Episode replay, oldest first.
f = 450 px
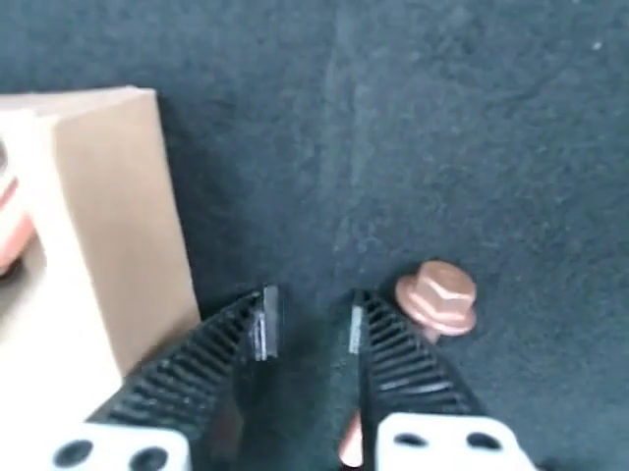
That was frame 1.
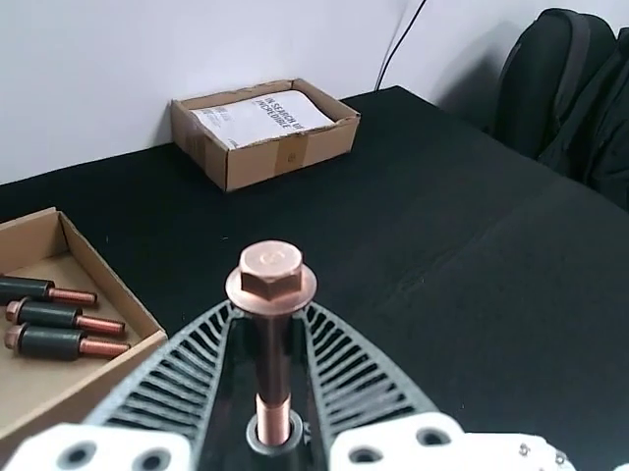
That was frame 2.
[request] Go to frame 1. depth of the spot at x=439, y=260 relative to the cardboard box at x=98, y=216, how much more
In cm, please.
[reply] 3.1
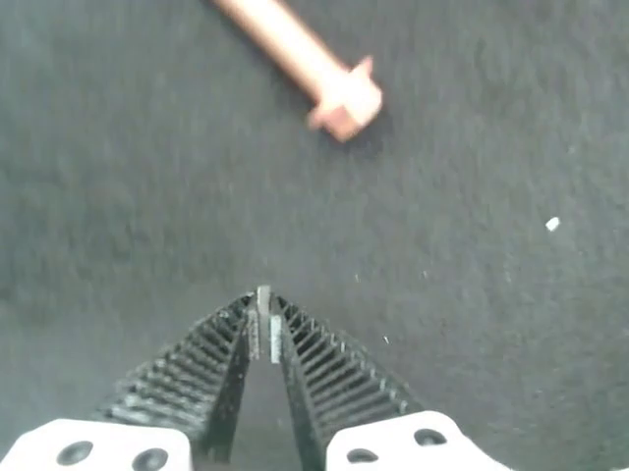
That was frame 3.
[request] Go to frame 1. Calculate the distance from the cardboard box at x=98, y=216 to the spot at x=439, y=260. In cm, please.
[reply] 8.3
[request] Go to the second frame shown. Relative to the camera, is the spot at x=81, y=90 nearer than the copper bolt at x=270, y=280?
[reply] Nope
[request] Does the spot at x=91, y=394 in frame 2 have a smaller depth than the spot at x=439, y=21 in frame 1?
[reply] Nope
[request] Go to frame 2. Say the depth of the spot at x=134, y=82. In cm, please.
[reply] 50.7
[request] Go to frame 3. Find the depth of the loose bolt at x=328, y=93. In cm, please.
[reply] 11.0
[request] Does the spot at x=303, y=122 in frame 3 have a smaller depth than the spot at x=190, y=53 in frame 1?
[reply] Nope
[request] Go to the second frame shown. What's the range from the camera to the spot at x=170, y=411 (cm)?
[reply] 8.5
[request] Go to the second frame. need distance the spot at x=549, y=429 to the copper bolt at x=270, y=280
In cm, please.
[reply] 36.4
